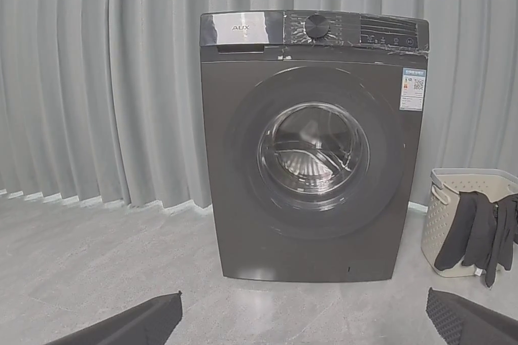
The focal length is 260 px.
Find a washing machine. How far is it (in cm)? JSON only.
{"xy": [314, 99], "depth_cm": 65.7}
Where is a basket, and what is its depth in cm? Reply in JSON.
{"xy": [496, 183], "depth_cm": 95.7}
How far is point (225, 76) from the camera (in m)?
0.637
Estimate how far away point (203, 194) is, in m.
1.297
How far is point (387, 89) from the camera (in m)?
0.640
